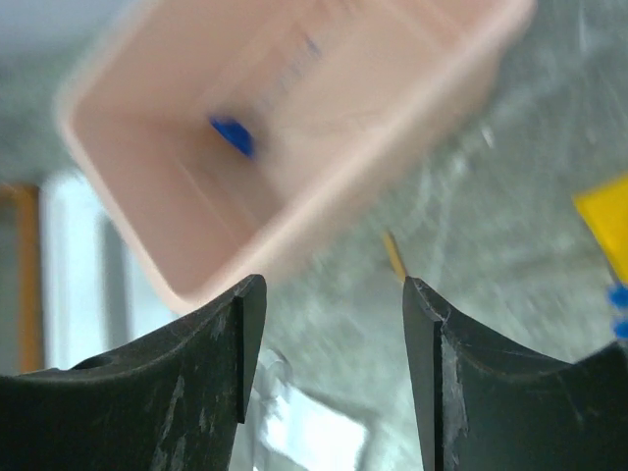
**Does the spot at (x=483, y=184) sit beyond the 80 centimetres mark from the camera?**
No.

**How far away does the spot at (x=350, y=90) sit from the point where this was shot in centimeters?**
39.5 centimetres.

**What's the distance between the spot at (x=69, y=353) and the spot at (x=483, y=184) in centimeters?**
47.1 centimetres.

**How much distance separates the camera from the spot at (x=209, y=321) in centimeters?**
10.3 centimetres.

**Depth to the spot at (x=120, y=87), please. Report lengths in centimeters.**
34.7 centimetres.

